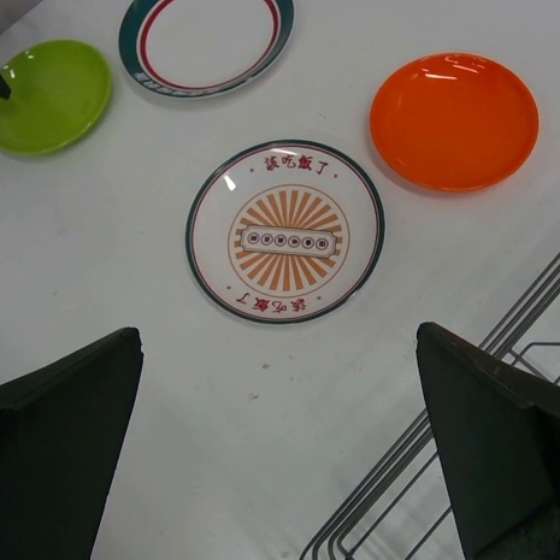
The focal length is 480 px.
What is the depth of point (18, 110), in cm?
52.7
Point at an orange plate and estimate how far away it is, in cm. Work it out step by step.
Position in the image: (454, 119)
Edges: (371, 112), (537, 131)
Apparent span = √((537 − 371)² + (131 − 112)²) = 167 px
Physical span ≈ 15.1 cm
Distance from the camera = focal length × physical span ÷ apparent span = 480 × 15.1 ÷ 167 = 43.4 cm
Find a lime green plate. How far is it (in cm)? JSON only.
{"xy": [58, 78], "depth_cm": 53.5}
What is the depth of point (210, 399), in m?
0.402
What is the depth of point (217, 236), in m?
0.446
